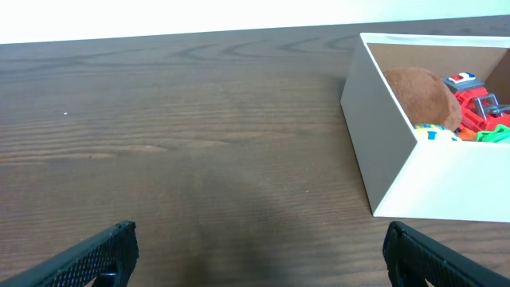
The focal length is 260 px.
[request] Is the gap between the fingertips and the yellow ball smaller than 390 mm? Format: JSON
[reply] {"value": true}
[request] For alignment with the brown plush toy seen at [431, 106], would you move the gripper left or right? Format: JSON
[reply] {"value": "right"}
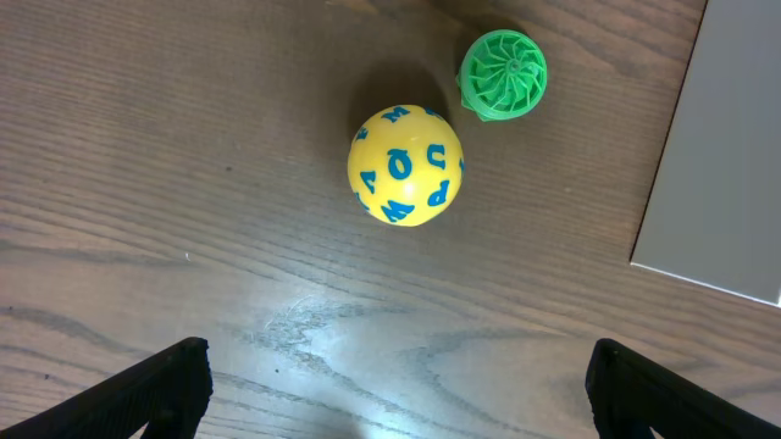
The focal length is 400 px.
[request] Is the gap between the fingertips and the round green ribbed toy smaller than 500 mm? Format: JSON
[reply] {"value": true}
